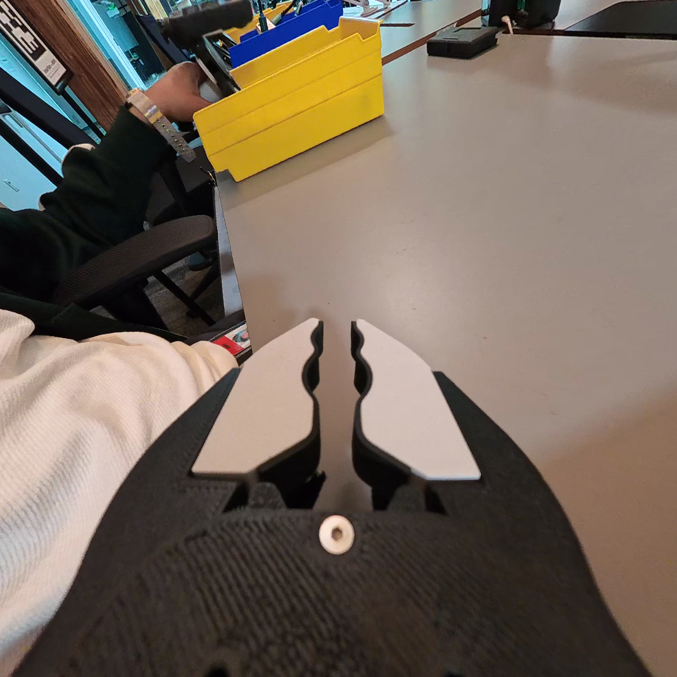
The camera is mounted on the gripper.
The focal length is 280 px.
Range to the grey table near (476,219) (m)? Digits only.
0.261
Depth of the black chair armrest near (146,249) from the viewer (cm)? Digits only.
36.3
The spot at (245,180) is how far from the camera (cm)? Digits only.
47.5
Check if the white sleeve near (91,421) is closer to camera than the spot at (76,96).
yes
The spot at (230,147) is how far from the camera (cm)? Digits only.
42.0
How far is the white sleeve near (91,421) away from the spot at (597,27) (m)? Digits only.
0.774
